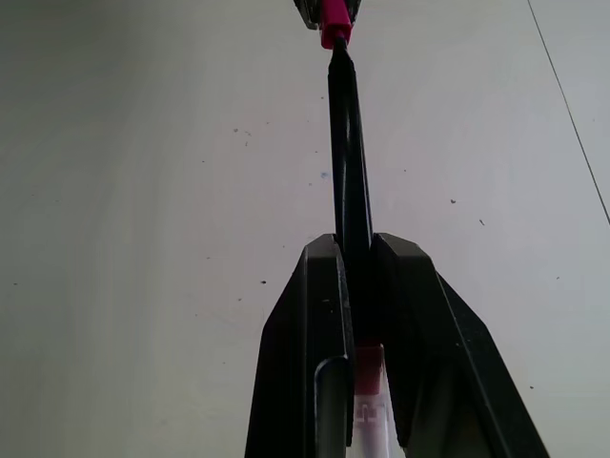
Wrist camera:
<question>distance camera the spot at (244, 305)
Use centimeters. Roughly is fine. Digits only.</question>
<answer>17</answer>
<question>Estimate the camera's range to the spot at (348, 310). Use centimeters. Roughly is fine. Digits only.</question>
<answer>7</answer>
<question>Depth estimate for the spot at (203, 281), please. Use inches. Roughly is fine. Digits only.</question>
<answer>7</answer>
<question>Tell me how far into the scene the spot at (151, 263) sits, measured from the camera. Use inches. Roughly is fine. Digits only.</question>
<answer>7</answer>
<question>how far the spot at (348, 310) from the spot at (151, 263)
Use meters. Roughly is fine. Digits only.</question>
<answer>0.13</answer>
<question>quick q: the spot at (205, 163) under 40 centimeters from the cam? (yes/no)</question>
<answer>yes</answer>
